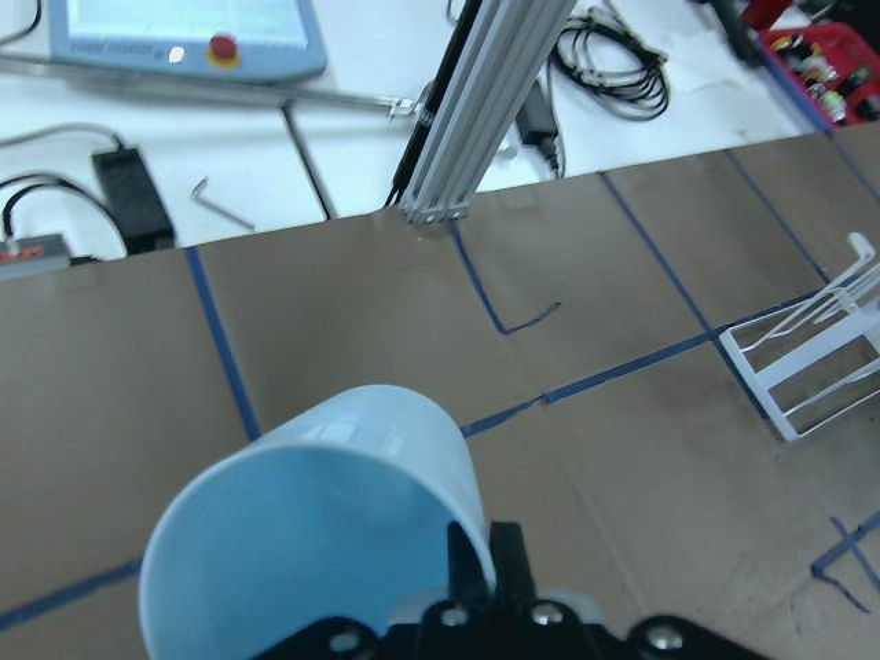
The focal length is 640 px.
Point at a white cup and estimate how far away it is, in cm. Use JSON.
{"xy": [322, 521], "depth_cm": 20.2}
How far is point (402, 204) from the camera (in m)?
0.628
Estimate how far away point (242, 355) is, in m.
0.517
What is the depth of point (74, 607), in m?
0.399
